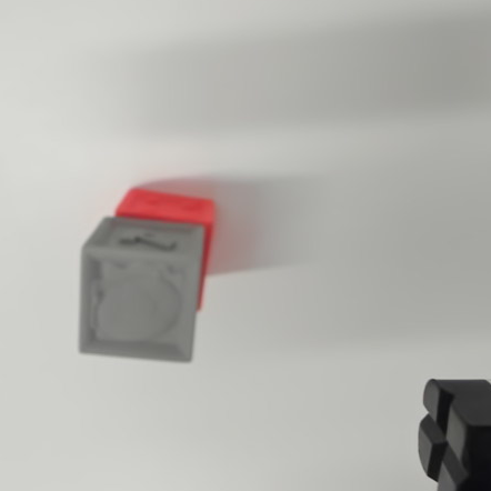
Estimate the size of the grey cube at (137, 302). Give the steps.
Physical size: about 7.2 cm
Opposite edges: (133, 356), (145, 219)
Apparent size = sqrt((145 - 133)^2 + (356 - 219)^2) = 138 px
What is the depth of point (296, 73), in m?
0.331
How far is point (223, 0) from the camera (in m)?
0.320
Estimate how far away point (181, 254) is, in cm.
26.0
